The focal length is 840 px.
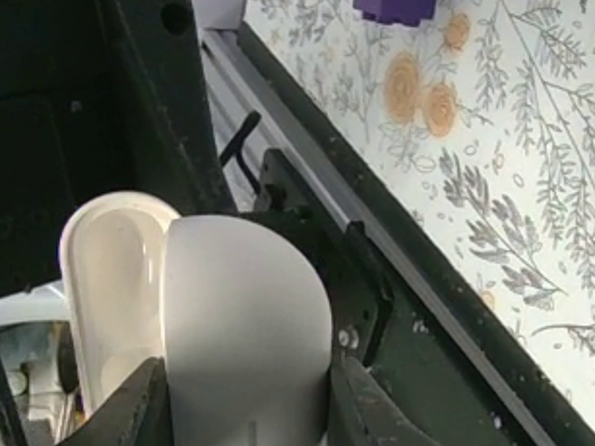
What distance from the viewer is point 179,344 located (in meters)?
0.124

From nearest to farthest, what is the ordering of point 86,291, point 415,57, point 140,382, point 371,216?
point 140,382 < point 86,291 < point 415,57 < point 371,216

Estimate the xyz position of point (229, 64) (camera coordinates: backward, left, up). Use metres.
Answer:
(-0.729, 0.060, 0.135)

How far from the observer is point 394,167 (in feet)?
1.583

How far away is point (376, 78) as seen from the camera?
497mm

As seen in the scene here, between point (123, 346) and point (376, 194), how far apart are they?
1.200 feet

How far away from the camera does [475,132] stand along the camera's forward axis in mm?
411

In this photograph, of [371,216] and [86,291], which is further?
[371,216]

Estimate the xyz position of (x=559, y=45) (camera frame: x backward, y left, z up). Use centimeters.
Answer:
(-35.9, -10.8, 7.3)

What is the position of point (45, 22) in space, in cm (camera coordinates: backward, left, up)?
(-20.3, 6.1, 4.8)

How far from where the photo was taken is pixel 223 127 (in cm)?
74.5

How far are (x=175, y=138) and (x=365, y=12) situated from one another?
0.294 m

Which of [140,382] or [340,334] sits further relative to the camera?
[340,334]

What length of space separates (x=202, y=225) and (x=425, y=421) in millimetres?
348

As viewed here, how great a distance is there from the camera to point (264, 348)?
12.5 cm

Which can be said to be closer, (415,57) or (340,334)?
(415,57)

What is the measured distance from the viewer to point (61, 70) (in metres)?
0.207

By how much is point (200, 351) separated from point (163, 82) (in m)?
0.081

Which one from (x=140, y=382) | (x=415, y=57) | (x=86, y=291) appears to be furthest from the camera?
(x=415, y=57)

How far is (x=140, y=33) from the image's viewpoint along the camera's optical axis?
0.189 meters

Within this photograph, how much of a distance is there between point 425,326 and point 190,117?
29.2 centimetres

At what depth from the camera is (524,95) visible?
0.379 meters

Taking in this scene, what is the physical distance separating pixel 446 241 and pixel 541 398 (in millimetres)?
97
